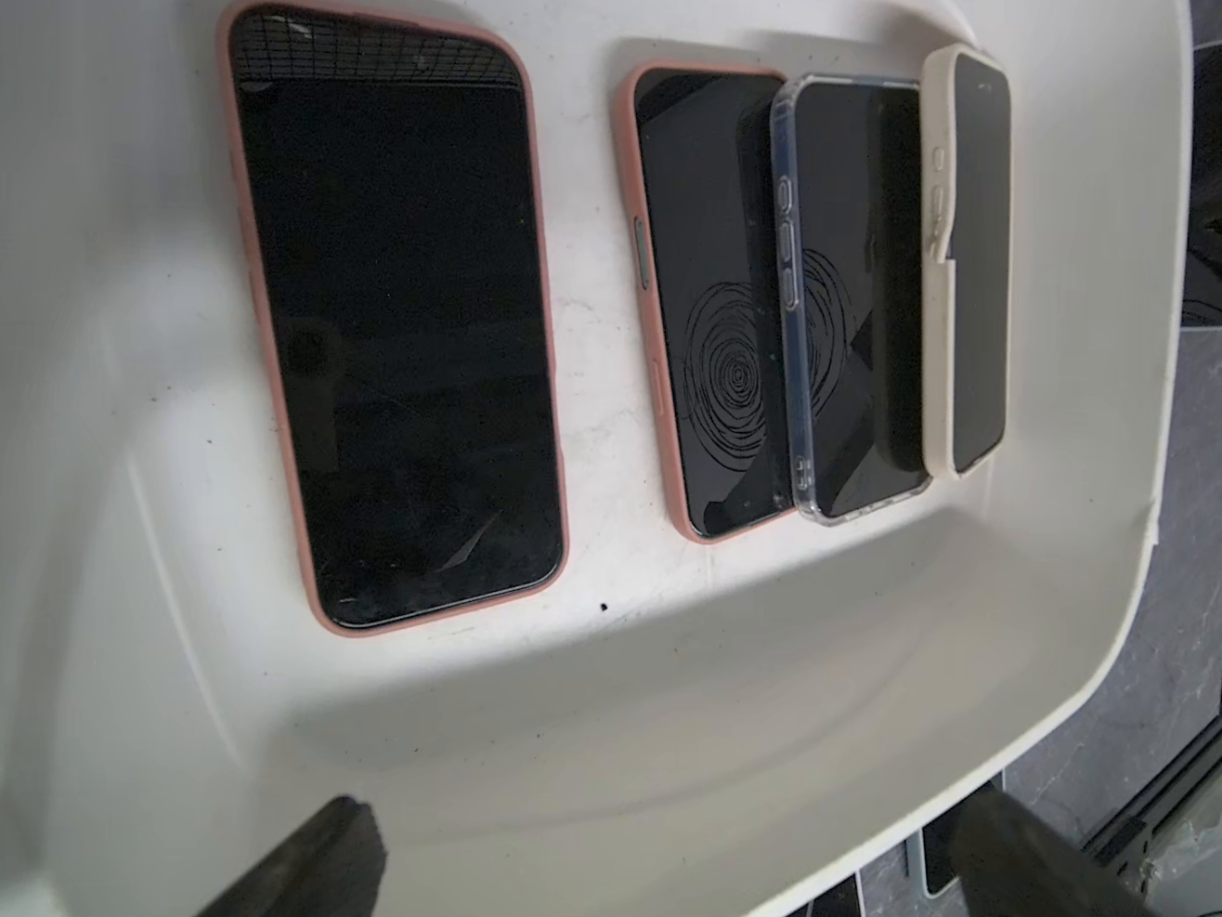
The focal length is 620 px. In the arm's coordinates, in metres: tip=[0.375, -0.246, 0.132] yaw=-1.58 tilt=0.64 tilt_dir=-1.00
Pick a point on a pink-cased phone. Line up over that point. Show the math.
Pink-cased phone: at (248, 3)
Going straight down, the gripper lands at: (473, 601)
Offset right in the image: about -0.046 m
Offset up in the image: about 0.143 m
Image right, in the arm's axes = (cos(yaw), sin(yaw)) = (cos(-1.58), sin(-1.58)) = (-0.009, -1.000)
Image up, in the arm's axes = (-sin(yaw), cos(yaw)) = (1.000, -0.009)
Move = offset right * image right + offset up * image up = -0.046 * (-0.009, -1.000) + 0.143 * (1.000, -0.009) = (0.143, 0.045) m
Goal = tip + move = (0.375, -0.246) + (0.143, 0.045) = (0.518, -0.201) m
Distance to move = sqrt(0.143^2 + 0.045^2) = 0.150 m
Lined up before moving (within 0.02 m)? 0.150 >= 0.02, so no
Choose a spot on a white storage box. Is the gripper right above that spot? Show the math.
White storage box: at (631, 753)
Going straight down, the gripper lands at: (473, 601)
Offset right in the image: about 0.049 m
Offset up in the image: about -0.058 m
Image right, in the arm's axes = (cos(yaw), sin(yaw)) = (cos(-1.58), sin(-1.58)) = (-0.009, -1.000)
Image up, in the arm's axes = (-sin(yaw), cos(yaw)) = (1.000, -0.009)
Move = offset right * image right + offset up * image up = 0.049 * (-0.009, -1.000) + (-0.058) * (1.000, -0.009) = (-0.058, -0.048) m
Goal = tip + move = (0.375, -0.246) + (-0.058, -0.048) = (0.317, -0.294) m
Distance to move = sqrt((-0.058)^2 + (-0.048)^2) = 0.075 m
Lined up (within 0.02 m)? 0.075 >= 0.02, so no
